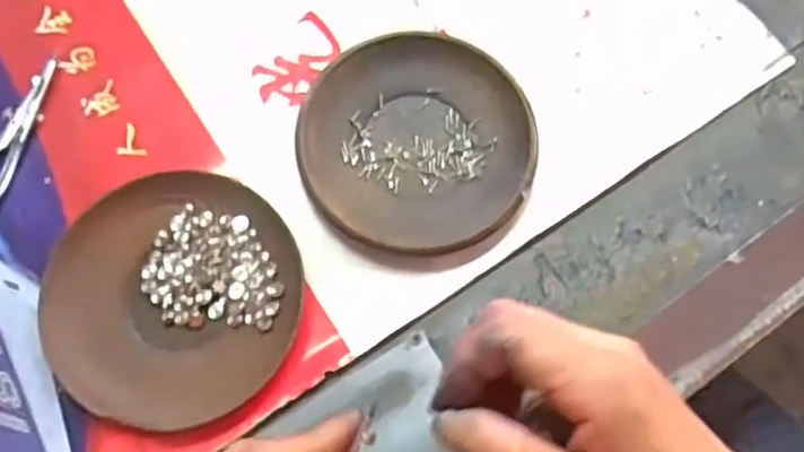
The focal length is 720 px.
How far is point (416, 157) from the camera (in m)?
0.348
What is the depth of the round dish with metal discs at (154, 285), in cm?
33.5
